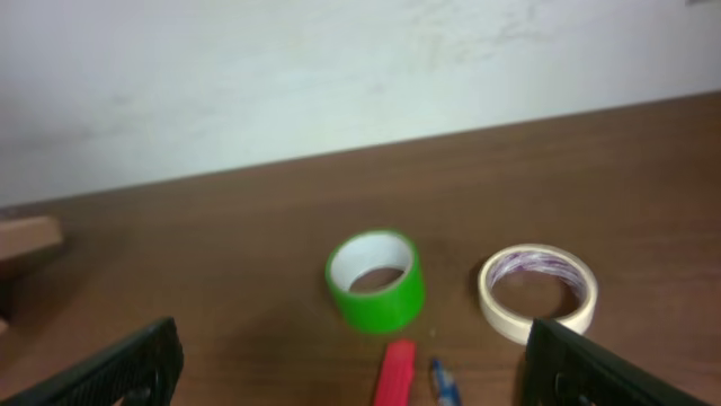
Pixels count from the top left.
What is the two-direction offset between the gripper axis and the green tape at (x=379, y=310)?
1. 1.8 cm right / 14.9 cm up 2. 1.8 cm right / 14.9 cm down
2
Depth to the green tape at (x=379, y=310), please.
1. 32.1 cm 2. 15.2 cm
1
